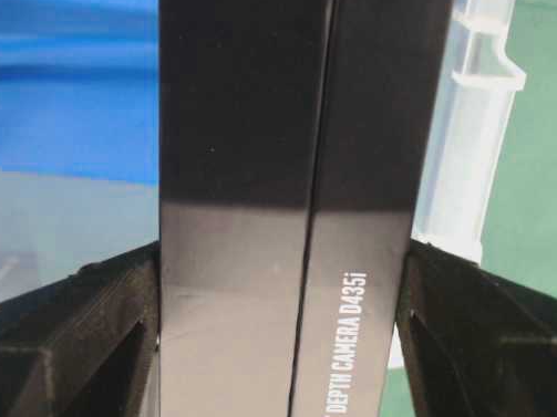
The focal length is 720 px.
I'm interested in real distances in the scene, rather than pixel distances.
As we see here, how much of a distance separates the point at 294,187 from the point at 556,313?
0.051 m

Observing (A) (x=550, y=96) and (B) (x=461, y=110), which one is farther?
(A) (x=550, y=96)

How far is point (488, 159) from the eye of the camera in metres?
0.289

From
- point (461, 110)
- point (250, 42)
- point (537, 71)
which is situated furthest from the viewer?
point (537, 71)

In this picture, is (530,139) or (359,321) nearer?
(359,321)

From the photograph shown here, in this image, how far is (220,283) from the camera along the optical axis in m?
0.141

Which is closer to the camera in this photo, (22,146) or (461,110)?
(461,110)

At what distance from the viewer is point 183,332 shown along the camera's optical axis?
0.145 meters

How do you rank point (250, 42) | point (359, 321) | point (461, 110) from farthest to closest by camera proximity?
point (461, 110) > point (359, 321) > point (250, 42)

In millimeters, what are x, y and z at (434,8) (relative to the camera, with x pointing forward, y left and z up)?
(116, -25, 32)

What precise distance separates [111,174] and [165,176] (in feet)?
1.027

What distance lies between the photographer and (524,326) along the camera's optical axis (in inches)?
3.83

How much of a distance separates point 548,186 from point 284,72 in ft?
1.206

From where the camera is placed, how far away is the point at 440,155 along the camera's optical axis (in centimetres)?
29.1

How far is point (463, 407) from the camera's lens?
0.388 feet

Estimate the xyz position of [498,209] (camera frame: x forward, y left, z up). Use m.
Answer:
(0.455, -0.139, -0.001)

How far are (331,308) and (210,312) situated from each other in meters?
0.024

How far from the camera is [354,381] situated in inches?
5.95

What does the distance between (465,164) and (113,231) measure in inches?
9.45

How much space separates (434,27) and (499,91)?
0.172m

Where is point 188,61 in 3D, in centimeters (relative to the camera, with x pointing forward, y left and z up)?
(11.9, 1.5, 2.4)

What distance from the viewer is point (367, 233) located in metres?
0.136

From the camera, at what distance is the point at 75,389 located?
10.8 cm
